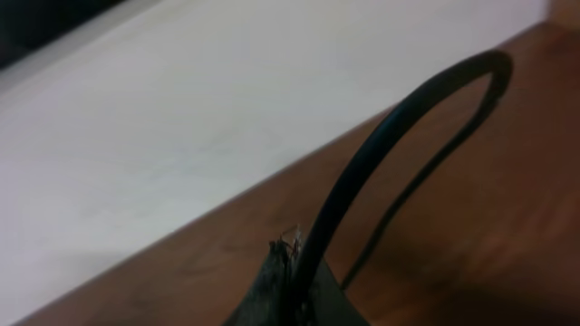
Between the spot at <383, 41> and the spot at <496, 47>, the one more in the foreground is the spot at <383, 41>.
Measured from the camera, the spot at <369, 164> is 8.4 centimetres away.
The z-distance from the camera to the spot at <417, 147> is 53.8 centimetres.
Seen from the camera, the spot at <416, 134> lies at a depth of 55.9 centimetres.
